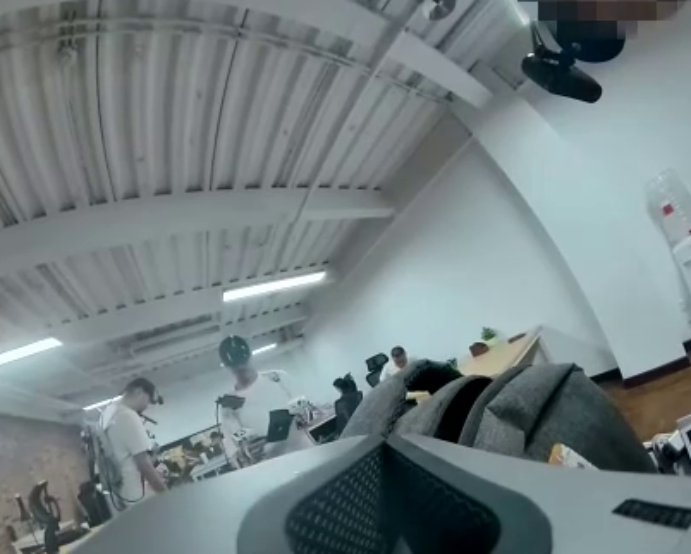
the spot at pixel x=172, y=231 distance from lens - 186.8 centimeters
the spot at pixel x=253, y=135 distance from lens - 182.9 centimeters
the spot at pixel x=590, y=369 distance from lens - 163.6 centimeters
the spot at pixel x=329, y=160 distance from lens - 242.1 centimeters
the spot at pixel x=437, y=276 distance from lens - 286.7 centimeters
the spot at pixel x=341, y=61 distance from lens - 150.2 centimeters
